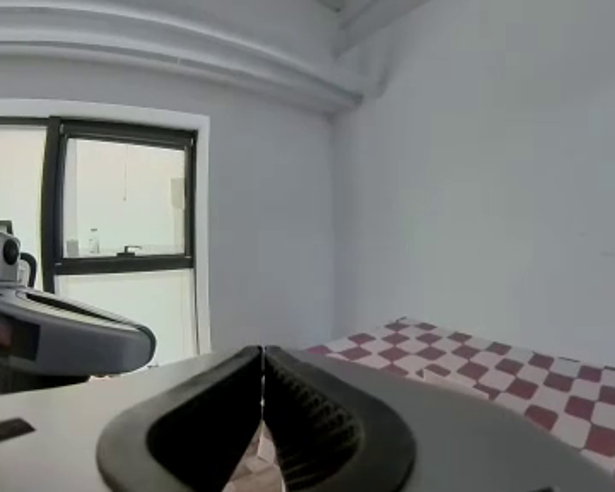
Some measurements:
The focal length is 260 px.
- Of point [202, 209] and point [327, 325], which has the smaller depth?
a) point [202, 209]
b) point [327, 325]
- a
- Does point [204, 383] lie beyond 0.11 m of the camera?
a) Yes
b) No
- b
- Taking 1 m as the threshold, is point [117, 289] beyond it from the camera?
a) No
b) Yes
- b
- What's the range from the camera to point [241, 304]?
a) 1.59 m
b) 2.48 m
c) 3.86 m
- a
- Depth of point [465, 270] from the viewer?
a) 2.08 m
b) 1.32 m
- b
